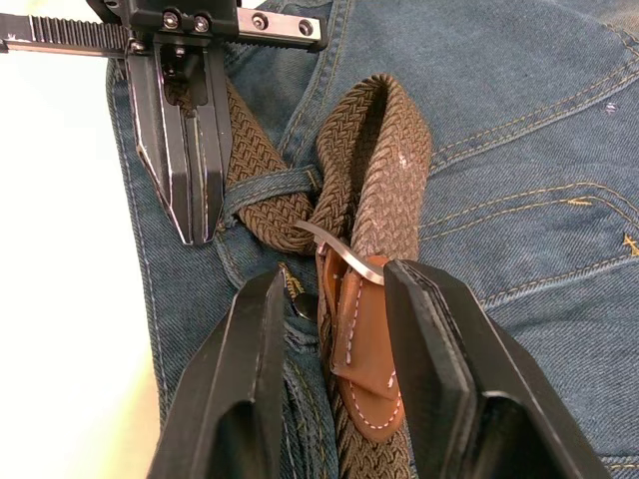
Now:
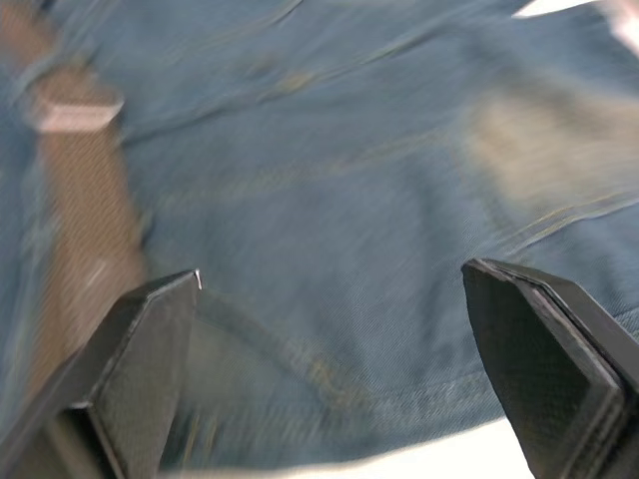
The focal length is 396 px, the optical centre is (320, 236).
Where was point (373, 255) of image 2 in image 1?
out of view
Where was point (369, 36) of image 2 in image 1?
out of view
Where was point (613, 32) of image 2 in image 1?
out of view
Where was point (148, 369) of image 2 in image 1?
on the gripper
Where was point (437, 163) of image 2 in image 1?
out of view
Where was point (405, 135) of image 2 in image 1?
out of view
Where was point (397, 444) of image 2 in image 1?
out of view
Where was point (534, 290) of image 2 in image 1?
on the gripper
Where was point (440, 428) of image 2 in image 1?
out of view
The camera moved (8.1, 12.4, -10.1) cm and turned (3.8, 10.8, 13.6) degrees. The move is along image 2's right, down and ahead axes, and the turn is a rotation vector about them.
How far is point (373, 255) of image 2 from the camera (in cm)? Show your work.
Match in image 1: out of view, so can't triangulate
Depth by eye ≈ 21.9 cm
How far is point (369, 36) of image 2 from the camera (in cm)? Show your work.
Match in image 1: out of view, so can't triangulate
Depth by eye ≈ 31.0 cm
